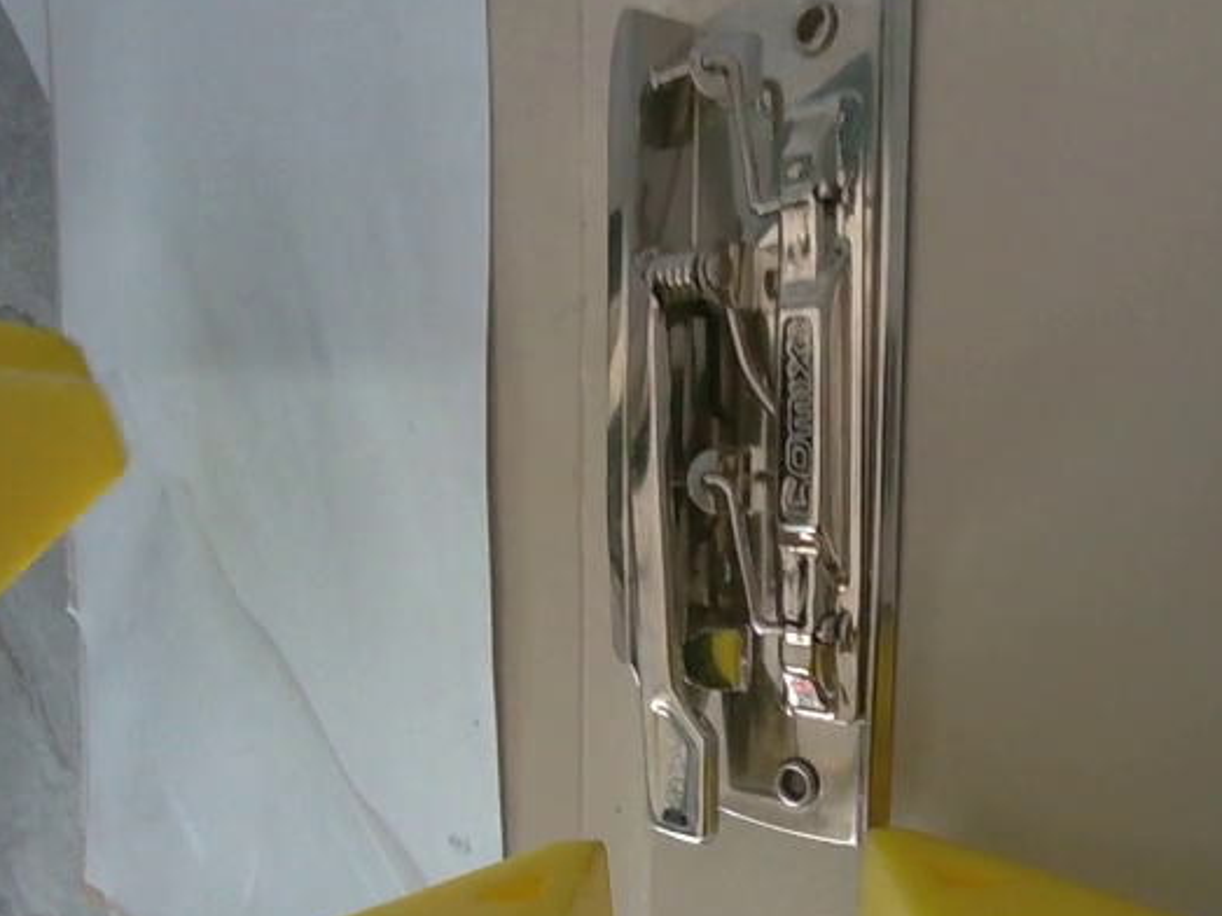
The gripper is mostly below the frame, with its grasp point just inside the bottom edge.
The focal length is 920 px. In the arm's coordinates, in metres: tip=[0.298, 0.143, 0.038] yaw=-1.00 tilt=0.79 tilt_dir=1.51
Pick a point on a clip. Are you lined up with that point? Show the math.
Clip: pixel (746, 440)
Where the gripper would land if it went straight down: (849, 821)
Gap right in the image: about -0.011 m
Gap up in the image: about 0.046 m
Image right, in the arm's axes = (cos(yaw), sin(yaw)) = (cos(-1.00), sin(-1.00)) = (0.540, -0.841)
Image up, in the arm's axes = (-sin(yaw), cos(yaw)) = (0.841, 0.540)
Move = gap right * image right + gap up * image up = -0.011 * (0.540, -0.841) + 0.046 * (0.841, 0.540) = (0.033, 0.034) m
Goal = tip + move = (0.298, 0.143) + (0.033, 0.034) = (0.331, 0.177) m
Distance to move = sqrt(0.033^2 + 0.034^2) = 0.047 m
Lined up (within 0.02 m)? 0.047 >= 0.02, so no
